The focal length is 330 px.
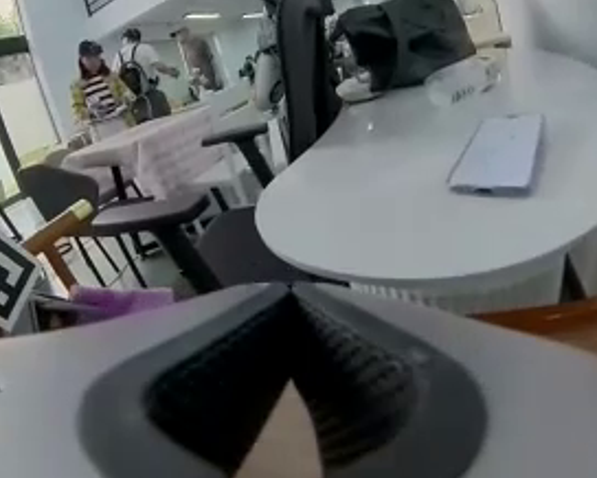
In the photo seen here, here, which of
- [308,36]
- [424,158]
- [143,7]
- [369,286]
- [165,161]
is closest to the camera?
[369,286]

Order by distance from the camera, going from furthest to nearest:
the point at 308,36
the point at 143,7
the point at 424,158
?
the point at 143,7 → the point at 308,36 → the point at 424,158

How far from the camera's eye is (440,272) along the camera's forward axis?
21.3cm

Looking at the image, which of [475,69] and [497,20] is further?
[497,20]

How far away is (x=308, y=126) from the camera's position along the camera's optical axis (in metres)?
0.502

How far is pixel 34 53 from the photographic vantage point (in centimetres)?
373.1

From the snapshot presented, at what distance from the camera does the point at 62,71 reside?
4.179m

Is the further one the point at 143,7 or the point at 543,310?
the point at 143,7

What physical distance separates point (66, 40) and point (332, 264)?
6226 millimetres

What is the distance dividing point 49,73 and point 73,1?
1389 mm

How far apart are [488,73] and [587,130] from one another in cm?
26.7

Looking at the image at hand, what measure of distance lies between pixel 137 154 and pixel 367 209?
1.357 metres

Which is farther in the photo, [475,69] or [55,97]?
[55,97]

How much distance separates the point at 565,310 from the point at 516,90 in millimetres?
392

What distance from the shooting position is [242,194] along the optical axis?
154.0 centimetres

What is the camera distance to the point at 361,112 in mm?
598

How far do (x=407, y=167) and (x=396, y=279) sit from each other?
169 millimetres

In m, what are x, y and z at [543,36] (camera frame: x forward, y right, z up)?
(0.683, 0.702, 0.507)

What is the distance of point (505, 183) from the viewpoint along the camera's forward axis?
0.247 metres

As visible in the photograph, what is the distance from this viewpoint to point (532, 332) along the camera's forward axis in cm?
23.3

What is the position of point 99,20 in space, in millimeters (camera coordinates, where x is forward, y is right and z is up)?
(4176, -3413, 3403)

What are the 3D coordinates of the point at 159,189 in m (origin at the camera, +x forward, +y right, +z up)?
(1.427, -0.626, 0.197)

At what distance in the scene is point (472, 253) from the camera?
8.46 inches
